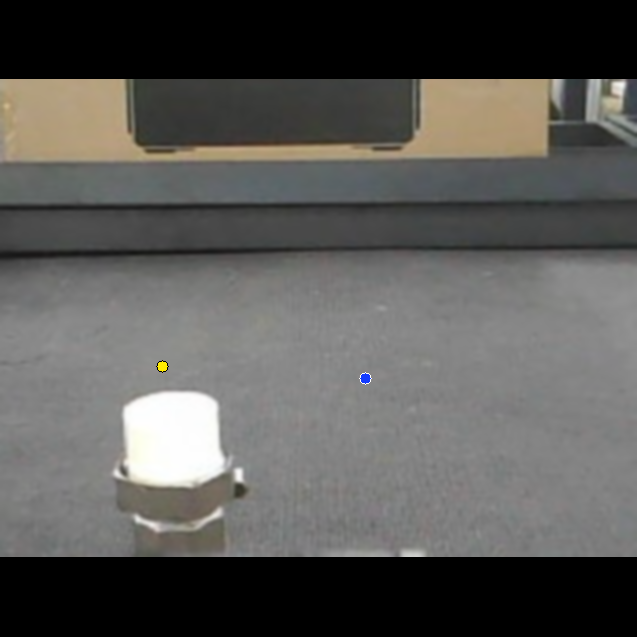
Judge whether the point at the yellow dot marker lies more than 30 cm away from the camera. yep
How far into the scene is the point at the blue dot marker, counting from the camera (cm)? 67 cm
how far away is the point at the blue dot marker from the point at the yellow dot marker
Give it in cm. 12 cm
